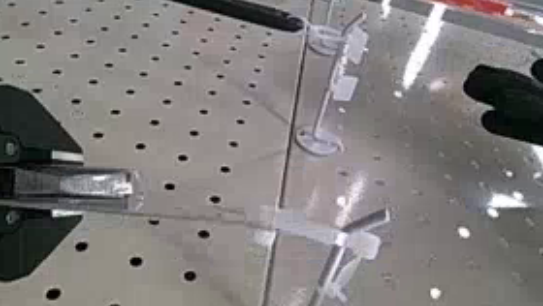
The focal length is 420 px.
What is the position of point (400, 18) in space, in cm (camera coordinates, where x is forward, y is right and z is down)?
(60.3, 17.8, -18.6)

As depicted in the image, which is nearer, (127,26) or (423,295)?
(423,295)

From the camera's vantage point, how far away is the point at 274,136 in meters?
0.319

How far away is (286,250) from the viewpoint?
0.237m

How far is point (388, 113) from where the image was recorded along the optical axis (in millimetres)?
387

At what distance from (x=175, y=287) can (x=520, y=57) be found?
583 mm

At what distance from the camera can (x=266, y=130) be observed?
1.057 feet

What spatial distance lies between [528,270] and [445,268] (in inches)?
2.45

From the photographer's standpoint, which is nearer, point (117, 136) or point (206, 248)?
point (206, 248)

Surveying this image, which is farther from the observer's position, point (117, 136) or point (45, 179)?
point (117, 136)

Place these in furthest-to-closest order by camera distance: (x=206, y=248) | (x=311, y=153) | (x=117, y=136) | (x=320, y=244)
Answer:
(x=311, y=153)
(x=117, y=136)
(x=320, y=244)
(x=206, y=248)

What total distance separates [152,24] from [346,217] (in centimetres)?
27.6

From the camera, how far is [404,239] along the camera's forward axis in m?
0.267

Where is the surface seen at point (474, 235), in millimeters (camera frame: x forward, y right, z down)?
(285, 137, 56)

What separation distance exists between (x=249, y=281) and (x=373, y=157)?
0.157 meters

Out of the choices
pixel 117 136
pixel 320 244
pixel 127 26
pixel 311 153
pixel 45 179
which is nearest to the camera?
pixel 45 179

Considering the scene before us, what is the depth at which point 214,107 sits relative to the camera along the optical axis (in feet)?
1.081

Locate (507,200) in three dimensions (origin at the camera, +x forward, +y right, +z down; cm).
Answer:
(32.6, 18.0, 3.7)

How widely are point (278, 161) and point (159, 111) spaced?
0.095 m

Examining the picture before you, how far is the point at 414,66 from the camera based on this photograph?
48.2cm

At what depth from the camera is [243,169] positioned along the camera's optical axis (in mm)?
282

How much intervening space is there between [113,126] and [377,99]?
239 mm

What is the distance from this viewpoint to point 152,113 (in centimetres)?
30.5
